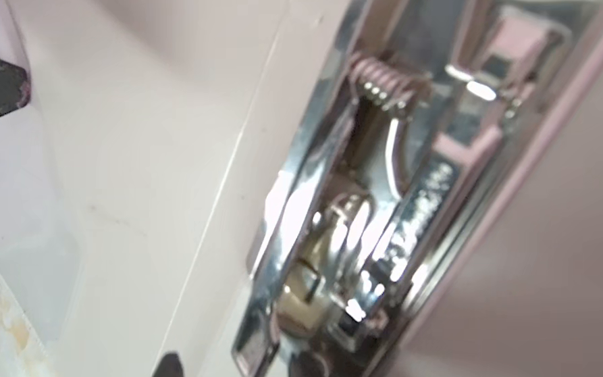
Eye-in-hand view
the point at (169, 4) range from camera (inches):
4.3
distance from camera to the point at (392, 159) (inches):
3.6
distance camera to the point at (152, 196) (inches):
5.2
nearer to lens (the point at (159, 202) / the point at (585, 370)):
point at (585, 370)
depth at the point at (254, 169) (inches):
4.3
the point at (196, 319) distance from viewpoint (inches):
5.3
